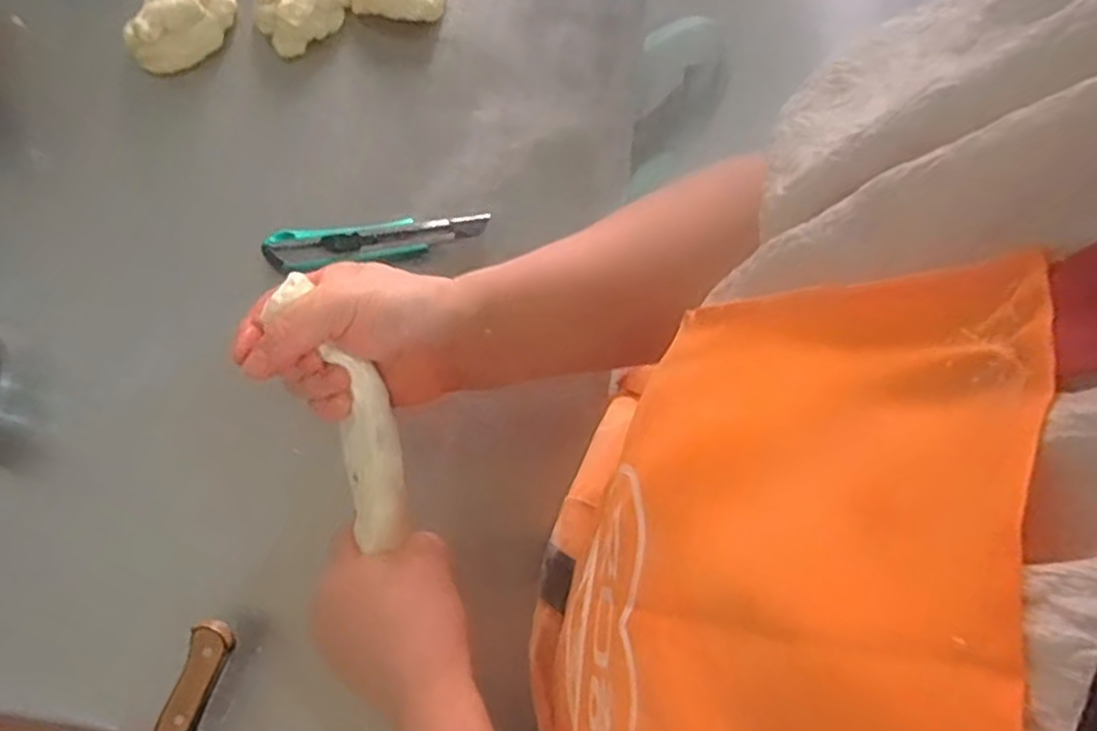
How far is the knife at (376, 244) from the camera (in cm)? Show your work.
Opposite edges: (261, 254), (482, 233)
Actual size parallel to the image plane ≈ 17.3 cm
Apparent size = sqrt((482 - 261)^2 + (254 - 233)^2) = 222 px
Focal length ≈ 750 px
Depth = focal length * actual size / apparent size = 750 * 17.3 / 222 = 58.4 cm
